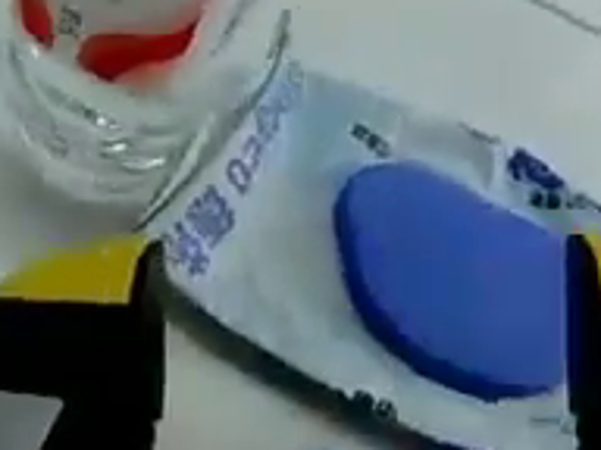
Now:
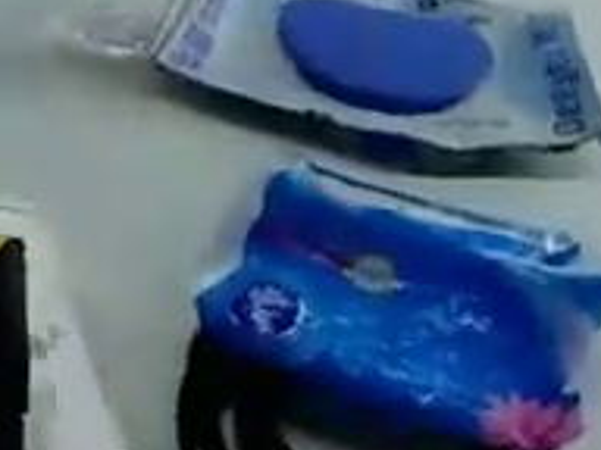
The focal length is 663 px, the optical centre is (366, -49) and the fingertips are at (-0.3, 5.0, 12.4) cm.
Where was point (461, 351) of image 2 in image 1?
out of view
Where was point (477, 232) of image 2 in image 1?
out of view
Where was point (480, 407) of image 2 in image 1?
out of view
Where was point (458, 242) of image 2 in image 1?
out of view
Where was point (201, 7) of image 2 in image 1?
[233, 155]
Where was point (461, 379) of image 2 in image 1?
out of view
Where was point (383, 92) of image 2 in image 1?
[467, 366]
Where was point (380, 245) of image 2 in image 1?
out of view
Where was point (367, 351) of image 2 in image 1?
out of view
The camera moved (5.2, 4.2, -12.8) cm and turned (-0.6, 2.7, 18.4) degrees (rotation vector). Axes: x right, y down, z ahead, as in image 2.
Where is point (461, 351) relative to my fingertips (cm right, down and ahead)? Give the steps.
In image 1: out of view, so can't triangulate
Depth ≈ 18.3 cm
Right of the camera ≈ 3.0 cm
Down from the camera ≈ 12.9 cm
From the fingertips = (right, down, depth) − fingertips = (3.0, 12.9, 18.3) − (-0.3, 5.0, 12.4) = (3.3, 7.9, 5.9) cm
Is that point where the fingertips would close? no
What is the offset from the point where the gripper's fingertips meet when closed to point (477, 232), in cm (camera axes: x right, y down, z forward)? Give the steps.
In image 1: out of view, so can't triangulate
Depth ≈ 23.0 cm
Right of the camera ≈ 4.1 cm
Down from the camera ≈ 10.6 cm
From the fingertips = (right, down, depth) − fingertips = (4.1, 10.6, 23.0) − (-0.3, 5.0, 12.4) = (4.4, 5.6, 10.6) cm
Is that point where the fingertips would close? no
